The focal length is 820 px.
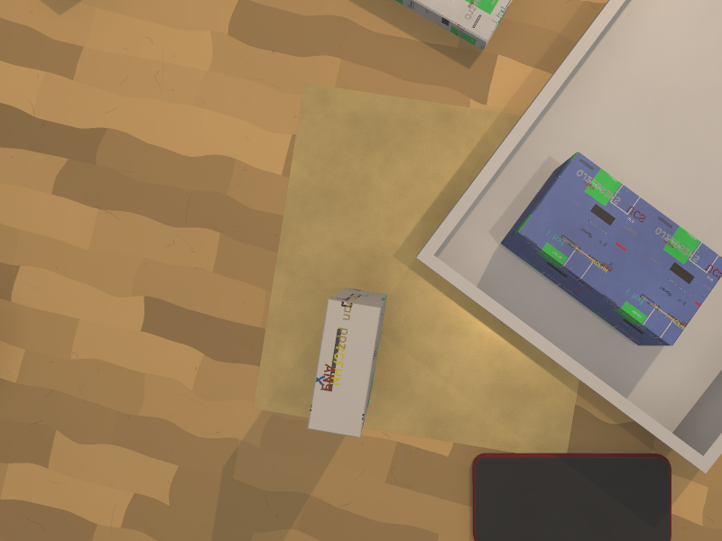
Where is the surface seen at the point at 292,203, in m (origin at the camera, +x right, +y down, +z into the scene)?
(-0.056, -0.056, 0.682)

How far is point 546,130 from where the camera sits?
666 mm

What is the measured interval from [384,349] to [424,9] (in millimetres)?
275

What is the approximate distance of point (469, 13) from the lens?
2.107ft

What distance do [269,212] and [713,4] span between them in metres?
0.39

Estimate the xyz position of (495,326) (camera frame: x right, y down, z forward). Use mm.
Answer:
(110, 46, 674)

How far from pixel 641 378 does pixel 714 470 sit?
96 mm

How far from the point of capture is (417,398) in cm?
67.9

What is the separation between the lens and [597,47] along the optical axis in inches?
26.07

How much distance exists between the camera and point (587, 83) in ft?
2.18

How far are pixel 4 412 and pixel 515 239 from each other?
45.0 centimetres

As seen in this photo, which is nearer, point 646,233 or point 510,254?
point 646,233

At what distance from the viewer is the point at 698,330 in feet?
2.17

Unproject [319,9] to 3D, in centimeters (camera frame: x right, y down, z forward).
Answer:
(-3.4, -21.5, 67.7)

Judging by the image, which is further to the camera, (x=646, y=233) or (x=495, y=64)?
(x=495, y=64)

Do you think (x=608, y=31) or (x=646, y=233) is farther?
(x=608, y=31)

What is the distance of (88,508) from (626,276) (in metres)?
0.48

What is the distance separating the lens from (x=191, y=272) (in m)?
0.69

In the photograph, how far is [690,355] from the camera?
0.66 m

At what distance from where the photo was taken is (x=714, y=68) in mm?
657

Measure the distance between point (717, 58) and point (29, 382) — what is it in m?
0.62
